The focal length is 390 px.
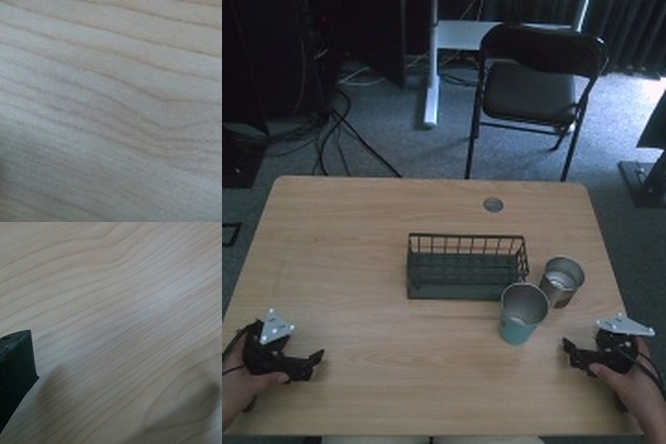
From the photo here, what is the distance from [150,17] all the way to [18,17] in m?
0.044

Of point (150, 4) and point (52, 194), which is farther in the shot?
point (150, 4)

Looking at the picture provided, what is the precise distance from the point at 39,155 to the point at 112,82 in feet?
0.102

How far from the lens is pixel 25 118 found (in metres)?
0.111

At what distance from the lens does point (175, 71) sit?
12.0 cm

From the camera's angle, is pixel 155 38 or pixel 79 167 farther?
pixel 155 38

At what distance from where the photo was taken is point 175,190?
0.339 feet

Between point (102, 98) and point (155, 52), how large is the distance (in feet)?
0.078

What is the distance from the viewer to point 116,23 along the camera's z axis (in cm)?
12.7

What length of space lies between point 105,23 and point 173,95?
0.033 m

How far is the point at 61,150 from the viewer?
107 millimetres

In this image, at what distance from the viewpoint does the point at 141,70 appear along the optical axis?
0.120 m

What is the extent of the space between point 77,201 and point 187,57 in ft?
0.184

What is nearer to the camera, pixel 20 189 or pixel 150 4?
pixel 20 189

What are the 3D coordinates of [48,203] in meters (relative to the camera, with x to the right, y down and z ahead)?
(-0.016, 0.024, 0.100)

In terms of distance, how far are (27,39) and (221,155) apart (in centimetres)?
6.9

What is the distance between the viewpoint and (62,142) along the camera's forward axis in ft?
0.354

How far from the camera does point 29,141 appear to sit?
10.8cm

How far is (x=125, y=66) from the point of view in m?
0.120

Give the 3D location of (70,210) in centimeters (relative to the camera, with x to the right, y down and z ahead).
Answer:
(-1.1, 2.6, 10.0)

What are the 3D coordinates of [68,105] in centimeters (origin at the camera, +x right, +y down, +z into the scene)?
(-1.3, -0.2, 11.3)
